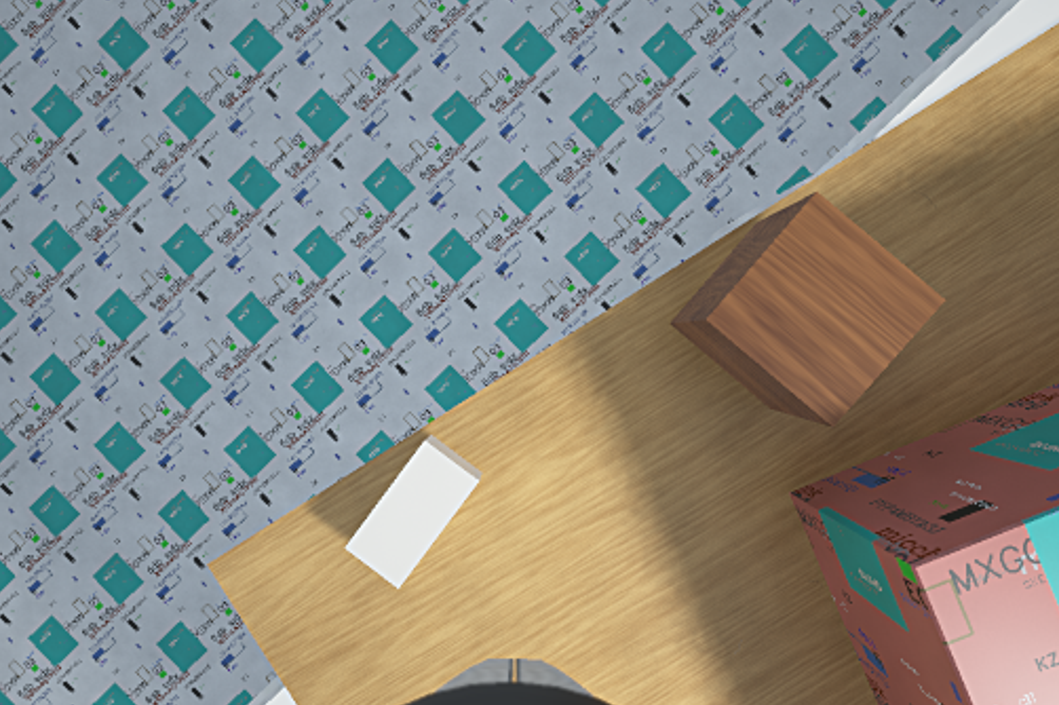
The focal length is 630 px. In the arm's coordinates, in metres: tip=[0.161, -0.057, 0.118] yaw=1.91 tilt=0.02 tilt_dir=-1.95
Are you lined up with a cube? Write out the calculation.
Cube: at (806, 311)
Spot straight below the gripper: (521, 538)
Offset right in the image ≈ 0.087 m
Offset up in the image ≈ 0.090 m
Image right, in the arm's axes = (cos(yaw), sin(yaw)) = (cos(1.91), sin(1.91)) = (-0.333, 0.943)
Image up, in the arm's axes = (-sin(yaw), cos(yaw)) = (-0.943, -0.333)
Move = offset right × image right + offset up × image up = 0.087 × (-0.333, 0.943) + 0.090 × (-0.943, -0.333) = (-0.114, 0.052) m
Target = tip + move = (0.161, -0.057) + (-0.114, 0.052) = (0.047, -0.005) m
Length of the move = √((-0.114)² + 0.052²) = 0.125 m
Lined up (within 0.02 m)? 0.125 ≥ 0.02, so no
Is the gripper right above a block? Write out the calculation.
Block: at (414, 511)
Spot straight below the gripper: (521, 538)
Offset right in the image ≈ -0.041 m
Offset up in the image ≈ 0.014 m
Image right, in the arm's axes = (cos(yaw), sin(yaw)) = (cos(1.91), sin(1.91)) = (-0.333, 0.943)
Image up, in the arm's axes = (-sin(yaw), cos(yaw)) = (-0.943, -0.333)
Move = offset right × image right + offset up × image up = -0.041 × (-0.333, 0.943) + 0.014 × (-0.943, -0.333) = (0.000, -0.043) m
Target = tip + move = (0.161, -0.057) + (0.000, -0.043) = (0.161, -0.100) m
Length of the move = √(0.000² + (-0.043)²) = 0.043 m
Lined up (within 0.02 m)? 0.043 ≥ 0.02, so no
